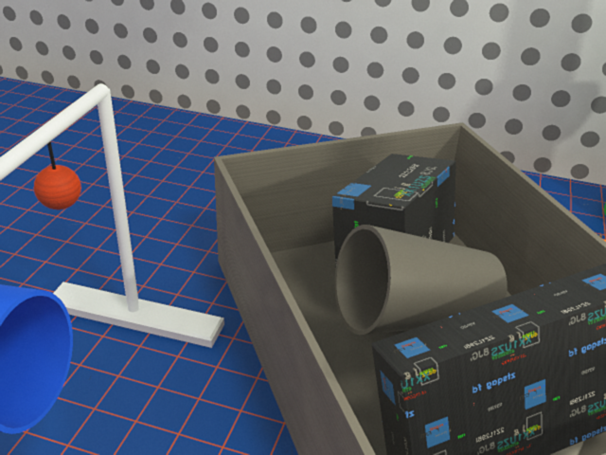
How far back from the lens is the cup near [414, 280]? 43.2 cm
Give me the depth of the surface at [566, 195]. 81.2 cm
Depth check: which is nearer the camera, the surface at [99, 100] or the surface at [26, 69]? The surface at [99, 100]
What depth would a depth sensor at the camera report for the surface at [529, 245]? 61.1 cm
